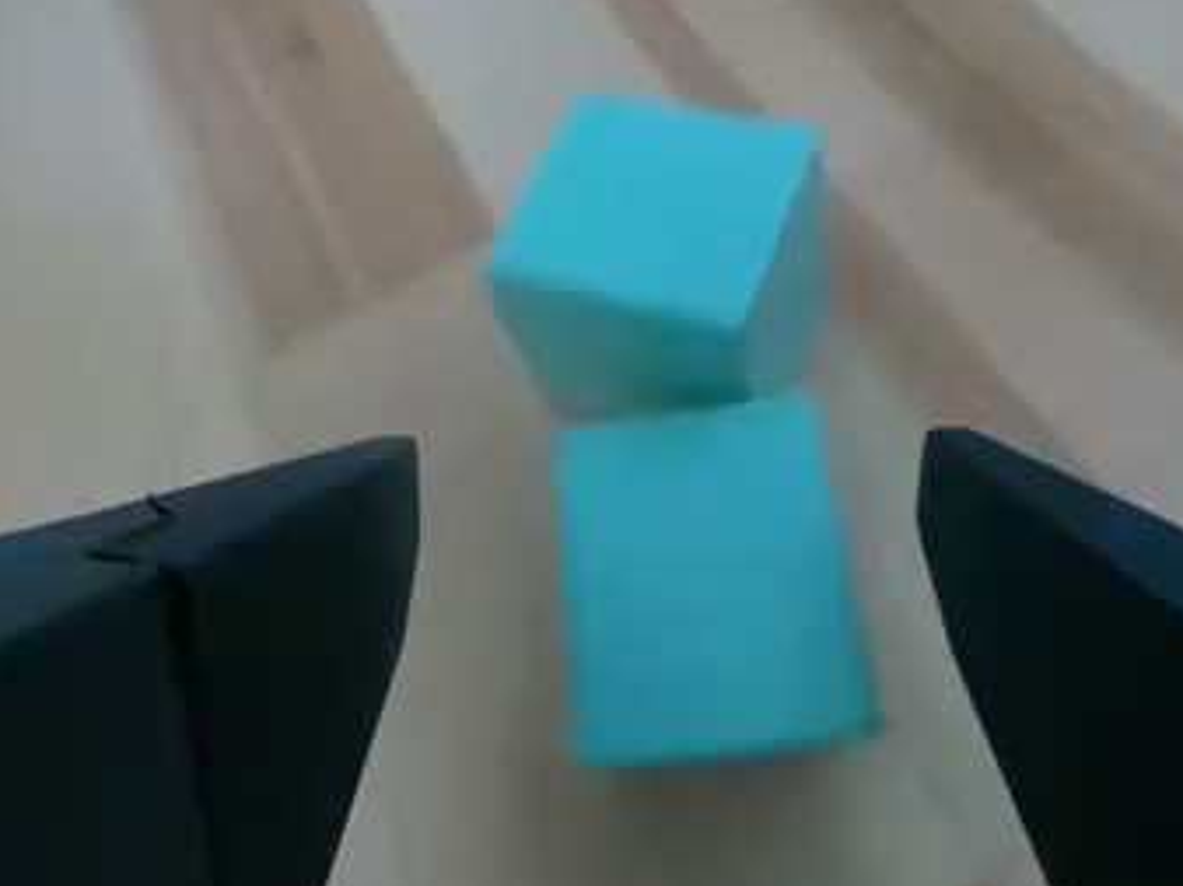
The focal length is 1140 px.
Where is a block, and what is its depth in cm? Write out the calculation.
Location: (715, 642)
Edges: (677, 413), (732, 756)
Apparent size = √((732 - 677)² + (756 - 413)²) = 347 px
Actual size ≈ 3.4 cm
Depth = focal length × actual size / apparent size = 1140 × 3.4 / 347 = 11.2 cm
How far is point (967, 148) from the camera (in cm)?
15.4
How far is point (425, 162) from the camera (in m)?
0.174
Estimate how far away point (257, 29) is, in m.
0.201
